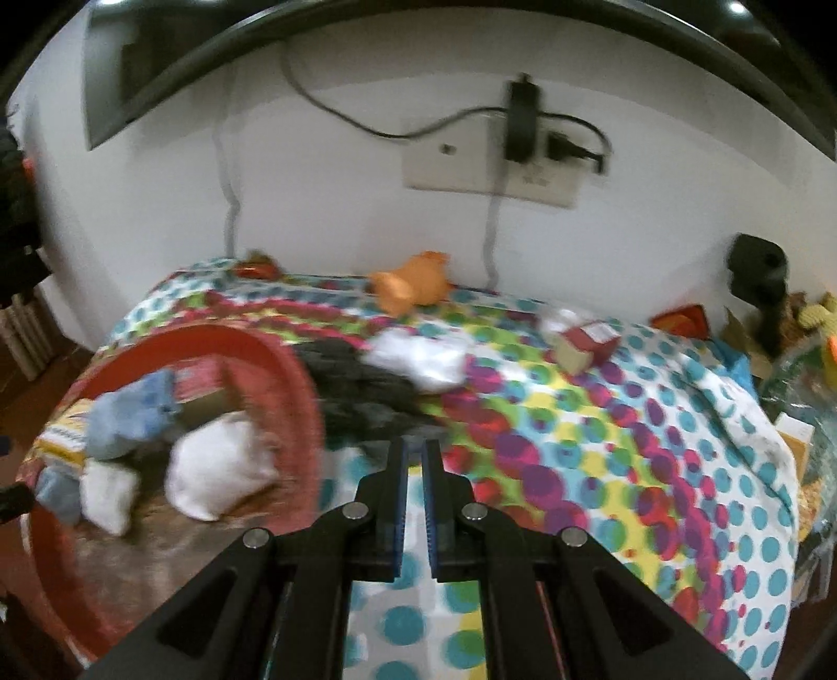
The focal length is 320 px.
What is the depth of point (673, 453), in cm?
18.9
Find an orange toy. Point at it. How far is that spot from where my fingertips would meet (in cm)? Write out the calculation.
Where the fingertips would meet: at (415, 449), depth ≈ 12.9 cm
Orange toy: at (419, 282), depth ≈ 30.6 cm
Ahead = object depth − fingertip depth = 30.6 − 12.9 = 17.7 cm
Right of the fingertips ≈ 0.6 cm
Down from the fingertips ≈ -11.3 cm
Distance = √(ahead² + right² + down²) = √(17.7² + 0.6² + (-11.3)²) = 21.0 cm
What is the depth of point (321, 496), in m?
0.19
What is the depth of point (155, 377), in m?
0.19
